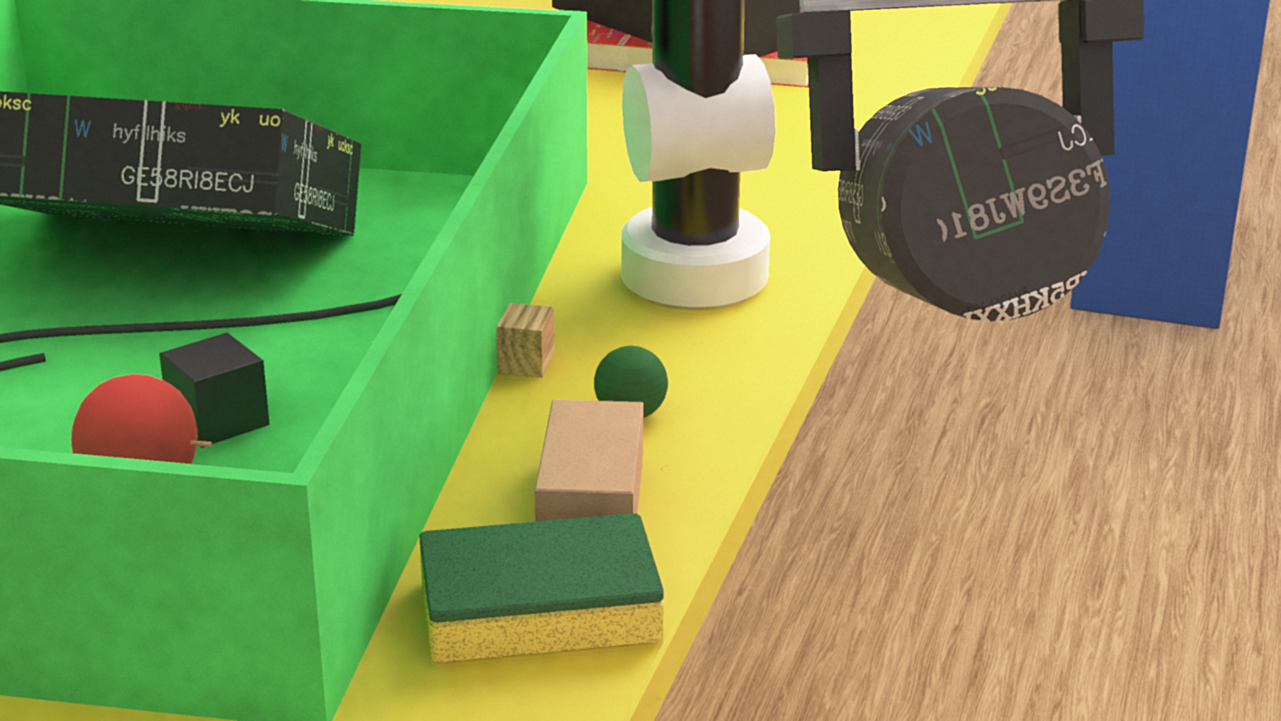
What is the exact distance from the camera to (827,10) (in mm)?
798

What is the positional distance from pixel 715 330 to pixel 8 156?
1.364ft

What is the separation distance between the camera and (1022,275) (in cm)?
76.8

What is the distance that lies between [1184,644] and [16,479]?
1.836 metres

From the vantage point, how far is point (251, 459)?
1.040 metres

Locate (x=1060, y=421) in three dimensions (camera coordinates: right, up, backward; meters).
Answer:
(0.595, -0.086, -2.865)

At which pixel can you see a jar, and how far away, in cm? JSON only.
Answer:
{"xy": [976, 199], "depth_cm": 76.3}

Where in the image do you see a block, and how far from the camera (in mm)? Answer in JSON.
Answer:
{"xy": [525, 339], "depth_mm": 1117}

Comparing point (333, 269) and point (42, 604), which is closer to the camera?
point (42, 604)

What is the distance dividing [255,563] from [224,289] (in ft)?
1.416

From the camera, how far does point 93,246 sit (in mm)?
1271

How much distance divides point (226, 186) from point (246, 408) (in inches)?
5.75

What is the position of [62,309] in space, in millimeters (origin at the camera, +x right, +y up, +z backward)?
(-340, 30, -1192)

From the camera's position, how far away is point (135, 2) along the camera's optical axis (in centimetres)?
135.7

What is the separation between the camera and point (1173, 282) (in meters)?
3.106

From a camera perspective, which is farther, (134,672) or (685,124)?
(685,124)

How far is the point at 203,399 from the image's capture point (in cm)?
103.9

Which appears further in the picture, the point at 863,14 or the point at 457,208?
the point at 863,14

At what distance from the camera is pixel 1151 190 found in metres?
3.052
